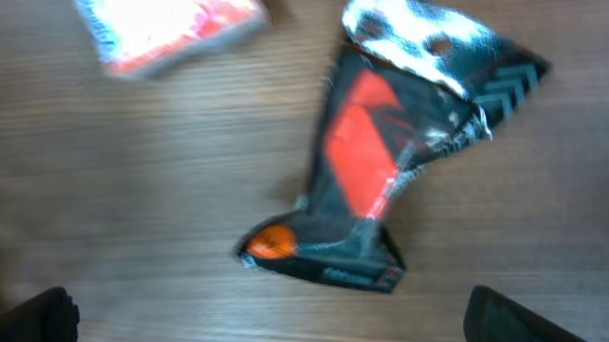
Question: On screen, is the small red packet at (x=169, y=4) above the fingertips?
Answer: yes

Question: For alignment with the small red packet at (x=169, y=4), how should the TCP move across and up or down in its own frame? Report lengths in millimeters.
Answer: 41 millimeters left and 63 millimeters up

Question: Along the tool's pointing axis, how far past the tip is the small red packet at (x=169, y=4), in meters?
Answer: approx. 0.104 meters

